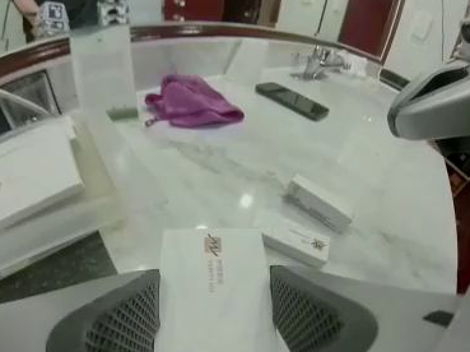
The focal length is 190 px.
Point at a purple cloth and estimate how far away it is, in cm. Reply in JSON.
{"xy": [187, 102], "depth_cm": 29.5}
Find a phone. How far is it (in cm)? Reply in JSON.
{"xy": [282, 95], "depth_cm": 40.6}
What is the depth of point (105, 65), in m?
0.246
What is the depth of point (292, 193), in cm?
19.6
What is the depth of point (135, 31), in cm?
29.3
